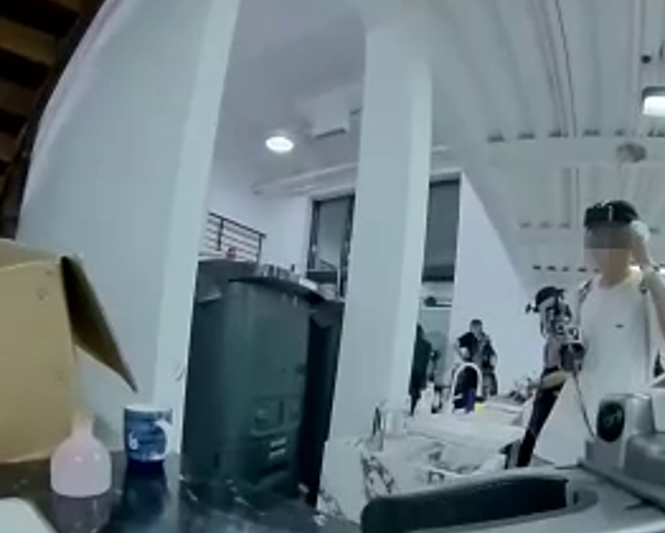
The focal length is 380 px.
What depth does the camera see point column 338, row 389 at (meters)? 1.515 m
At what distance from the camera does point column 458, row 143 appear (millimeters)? 2877 mm
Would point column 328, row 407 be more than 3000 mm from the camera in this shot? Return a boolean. False
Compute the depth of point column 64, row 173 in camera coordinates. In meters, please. 1.576 m
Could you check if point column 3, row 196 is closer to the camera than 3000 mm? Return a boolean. True
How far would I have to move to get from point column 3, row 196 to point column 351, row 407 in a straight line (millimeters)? 2264 mm
